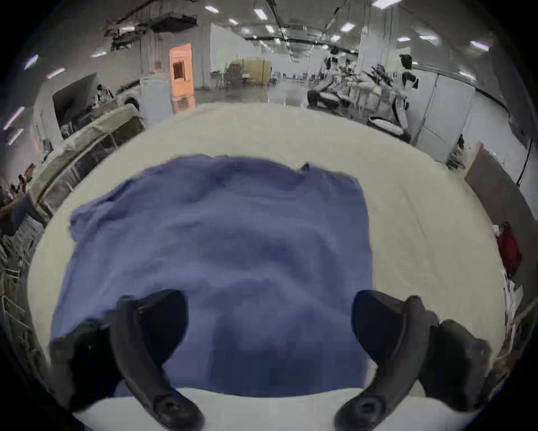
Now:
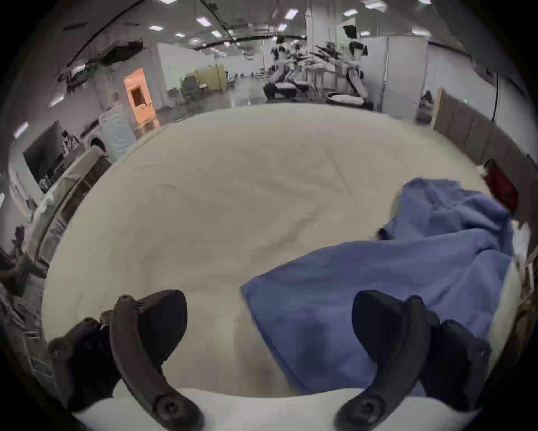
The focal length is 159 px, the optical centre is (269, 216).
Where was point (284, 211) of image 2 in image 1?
[384, 231]
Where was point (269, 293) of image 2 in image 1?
hidden
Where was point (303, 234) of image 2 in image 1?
[399, 253]
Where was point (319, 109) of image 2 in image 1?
[375, 134]
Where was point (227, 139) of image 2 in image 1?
[306, 140]
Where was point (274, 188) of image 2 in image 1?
[371, 208]
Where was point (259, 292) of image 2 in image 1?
hidden
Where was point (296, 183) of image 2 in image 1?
[385, 208]
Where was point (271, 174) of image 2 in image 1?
[365, 192]
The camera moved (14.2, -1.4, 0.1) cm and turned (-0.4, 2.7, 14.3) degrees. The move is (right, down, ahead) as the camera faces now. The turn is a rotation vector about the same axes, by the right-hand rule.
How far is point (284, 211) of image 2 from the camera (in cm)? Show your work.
In image 1: (384, 231)
Lens distortion: too large to triangulate
Estimated depth ≈ 20.3 cm
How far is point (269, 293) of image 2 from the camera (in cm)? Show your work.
In image 1: hidden, so can't triangulate
Estimated depth ≈ 13.2 cm
